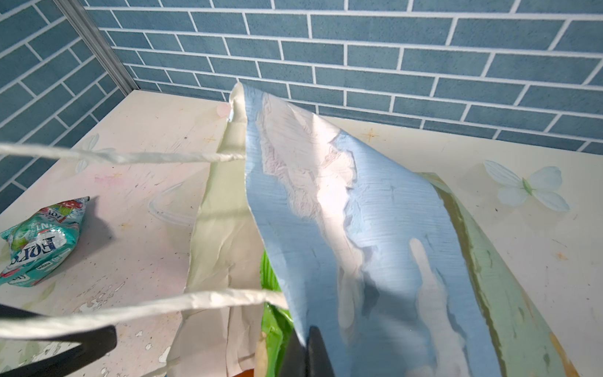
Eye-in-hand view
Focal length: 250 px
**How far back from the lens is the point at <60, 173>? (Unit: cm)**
Depth: 52.5 centimetres.

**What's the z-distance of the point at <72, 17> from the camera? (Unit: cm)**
That's 56.6 centimetres.

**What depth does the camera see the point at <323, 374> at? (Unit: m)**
Maybe 0.068 metres.

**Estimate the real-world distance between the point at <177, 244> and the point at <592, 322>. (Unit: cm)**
53.5 centimetres

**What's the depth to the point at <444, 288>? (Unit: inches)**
Depth: 5.0 inches.

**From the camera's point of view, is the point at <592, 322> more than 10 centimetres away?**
yes

